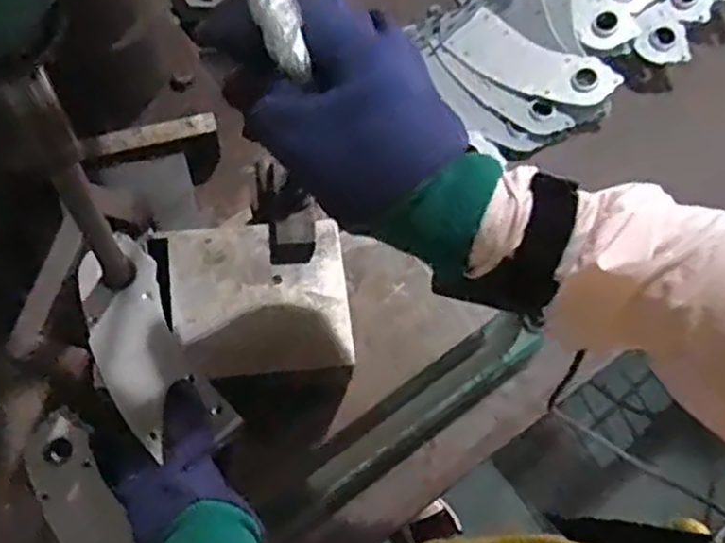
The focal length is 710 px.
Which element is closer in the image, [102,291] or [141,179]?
[102,291]

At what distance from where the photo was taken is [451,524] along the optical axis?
1277 millimetres

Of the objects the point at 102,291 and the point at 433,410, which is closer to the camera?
the point at 102,291

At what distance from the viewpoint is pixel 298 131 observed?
332 mm

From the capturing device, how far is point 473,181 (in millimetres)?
346

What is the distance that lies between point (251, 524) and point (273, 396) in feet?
0.367

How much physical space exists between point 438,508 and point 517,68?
81.5 centimetres

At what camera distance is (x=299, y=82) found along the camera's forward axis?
334mm

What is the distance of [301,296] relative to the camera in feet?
1.692

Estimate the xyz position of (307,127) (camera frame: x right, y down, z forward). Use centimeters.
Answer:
(-2.6, -6.3, 33.2)

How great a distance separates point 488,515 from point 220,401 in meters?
0.966

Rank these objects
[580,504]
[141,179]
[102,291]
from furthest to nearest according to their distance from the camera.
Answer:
[580,504] → [141,179] → [102,291]

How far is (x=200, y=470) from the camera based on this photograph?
0.426 metres

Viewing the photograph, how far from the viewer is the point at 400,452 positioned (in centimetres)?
59.1

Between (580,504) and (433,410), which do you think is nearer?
(433,410)

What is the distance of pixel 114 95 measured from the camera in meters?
0.587

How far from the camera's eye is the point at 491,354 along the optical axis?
2.065ft

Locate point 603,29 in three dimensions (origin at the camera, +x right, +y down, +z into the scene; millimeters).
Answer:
(243, -243, 795)

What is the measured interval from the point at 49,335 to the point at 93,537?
18.3cm

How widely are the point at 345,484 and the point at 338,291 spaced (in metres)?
0.163

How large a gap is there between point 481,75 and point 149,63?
0.356m

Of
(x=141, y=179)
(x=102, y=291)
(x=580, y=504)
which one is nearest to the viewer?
(x=102, y=291)

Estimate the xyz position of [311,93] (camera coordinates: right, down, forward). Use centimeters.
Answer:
(-2.5, -7.9, 33.2)
